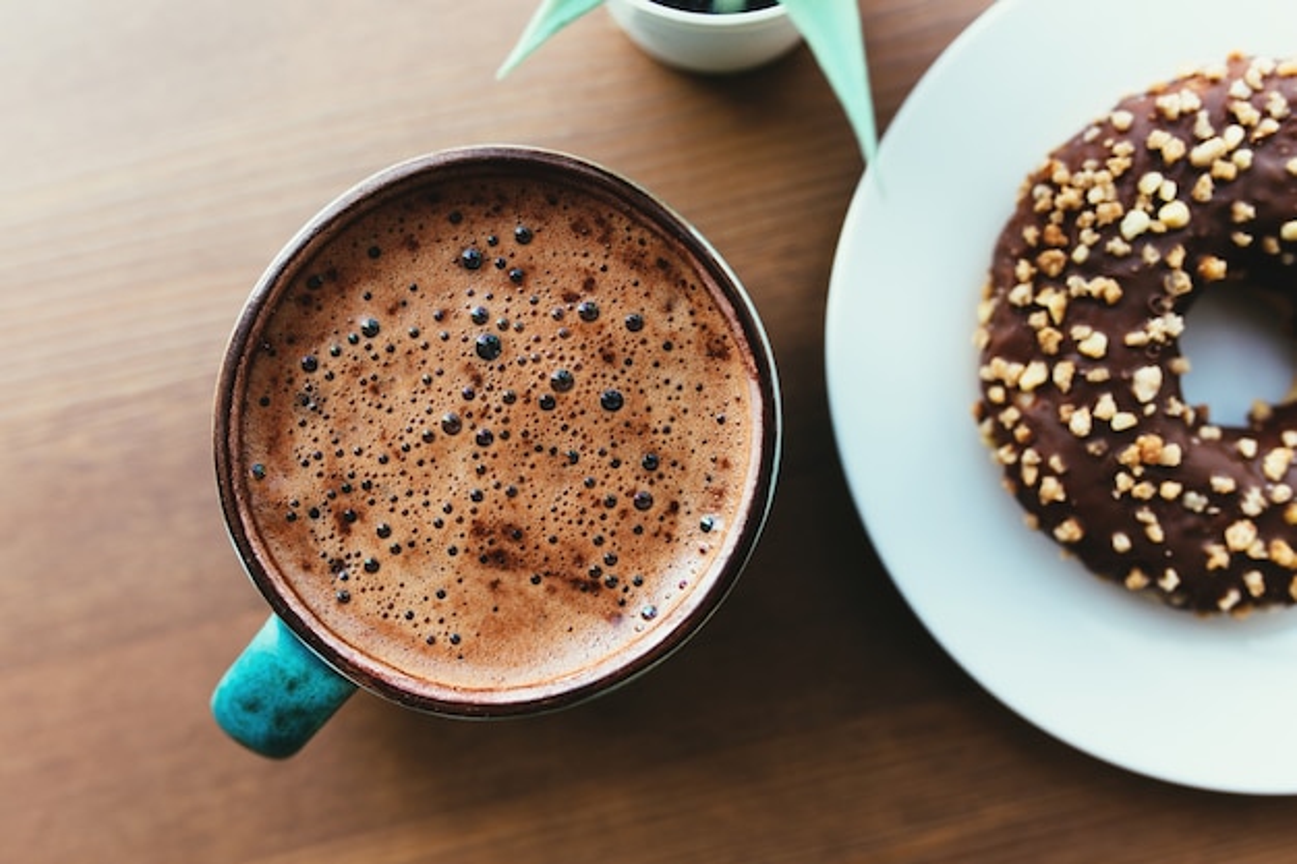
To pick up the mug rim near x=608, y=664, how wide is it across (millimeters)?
90 mm, roughly.
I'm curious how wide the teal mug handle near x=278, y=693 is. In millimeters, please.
Probably around 18 mm.
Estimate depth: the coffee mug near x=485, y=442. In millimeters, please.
It's 301 mm away.
